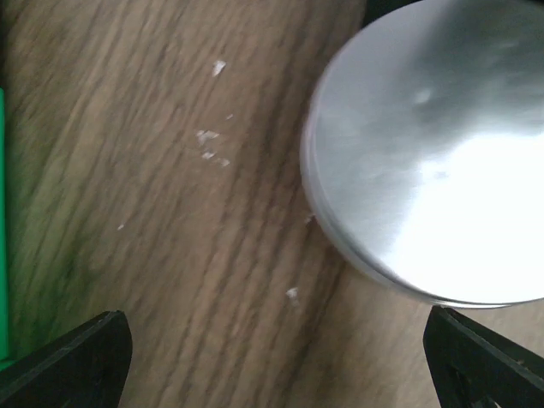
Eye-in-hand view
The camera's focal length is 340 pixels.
Operator: What distance separates the spot at (397, 182) from the camera?
A. 0.7 inches B. 1.9 inches C. 1.2 inches D. 3.2 inches
Robot: D.
Operator: Find the depth of the spot at (460, 110).
A. 0.9 inches B. 3.3 inches C. 6.3 inches D. 1.7 inches
Robot: B.
Operator: How far is the spot at (525, 297) from where the picture was taken?
A. 3.0 inches B. 5.3 inches
Robot: A.
Operator: how far away is the spot at (497, 124) from the camera in this shot
A. 3.2 inches B. 1.6 inches C. 0.8 inches
Robot: A.
Operator: How much more distant than the spot at (430, 191) is the spot at (64, 144)?
A. 3.8 inches B. 6.8 inches
Robot: A.
Operator: Can you tell how far the spot at (428, 237) is from the camera?
A. 5.0 inches B. 1.2 inches C. 1.9 inches D. 3.1 inches
Robot: D.
Operator: what is distance between the spot at (430, 191) and the spot at (525, 297)
A. 0.8 inches B. 1.3 inches C. 2.0 inches D. 3.1 inches
Robot: B.
